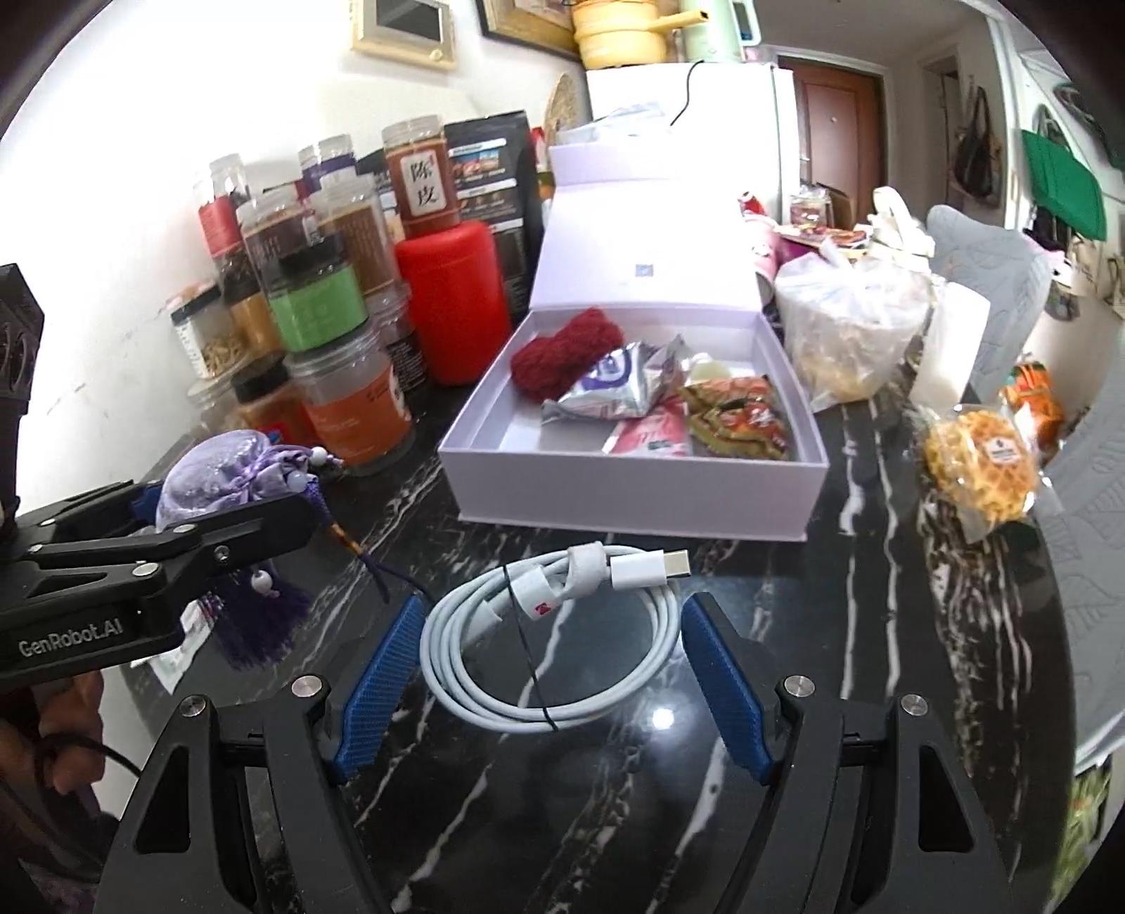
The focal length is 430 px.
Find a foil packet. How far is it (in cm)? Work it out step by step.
Pixel: (634, 375)
Edge pixels: (599, 361), (642, 417)
Size in pixels = √((642 − 599)² + (417 − 361)²) = 71 px
Real size ≈ 5.2 cm
Depth = focal length × real size ÷ size in pixels = 430 × 5.2 ÷ 71 = 31.5 cm
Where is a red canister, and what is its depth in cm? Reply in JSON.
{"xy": [458, 309], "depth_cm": 37.0}
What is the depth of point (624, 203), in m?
0.425
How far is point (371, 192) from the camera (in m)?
0.273
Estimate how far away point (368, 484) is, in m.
0.329
